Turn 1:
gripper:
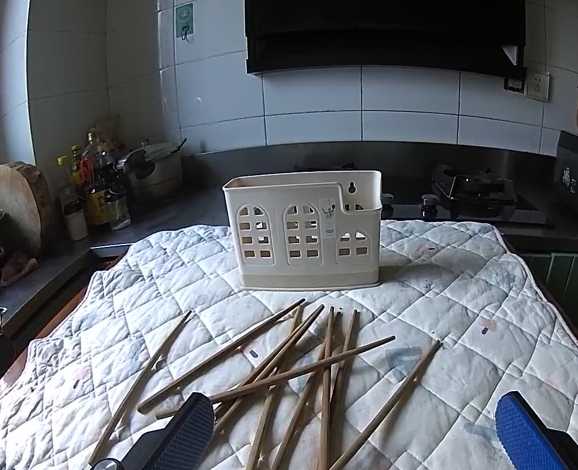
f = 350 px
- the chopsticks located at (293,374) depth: 296 millimetres
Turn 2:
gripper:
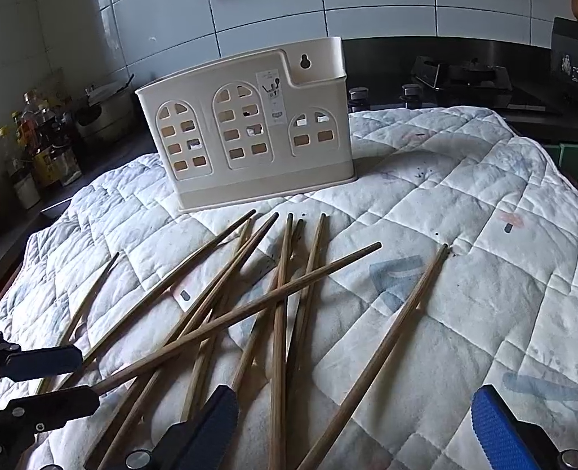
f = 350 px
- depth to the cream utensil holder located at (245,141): 319 millimetres
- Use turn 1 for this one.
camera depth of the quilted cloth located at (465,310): 375 millimetres
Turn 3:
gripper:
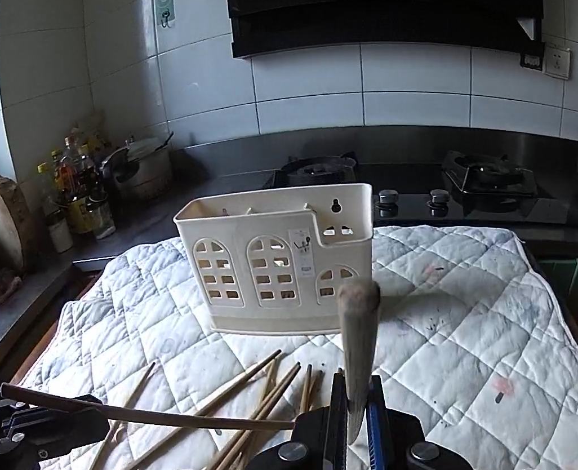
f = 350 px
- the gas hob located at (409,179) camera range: 877 millimetres
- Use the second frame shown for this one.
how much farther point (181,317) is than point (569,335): 90 millimetres
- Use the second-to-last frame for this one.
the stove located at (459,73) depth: 689 millimetres
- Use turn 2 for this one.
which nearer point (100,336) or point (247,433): Point (247,433)
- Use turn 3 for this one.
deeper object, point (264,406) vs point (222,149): Point (222,149)
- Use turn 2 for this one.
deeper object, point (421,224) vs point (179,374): Point (421,224)
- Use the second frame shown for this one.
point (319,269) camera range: 223 millimetres
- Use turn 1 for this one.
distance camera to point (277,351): 334 millimetres
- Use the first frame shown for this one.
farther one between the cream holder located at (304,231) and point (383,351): The cream holder located at (304,231)
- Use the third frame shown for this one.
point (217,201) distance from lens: 387 millimetres
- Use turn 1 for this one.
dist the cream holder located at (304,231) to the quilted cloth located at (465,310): 222 millimetres
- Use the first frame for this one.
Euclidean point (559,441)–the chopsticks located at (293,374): 260 millimetres
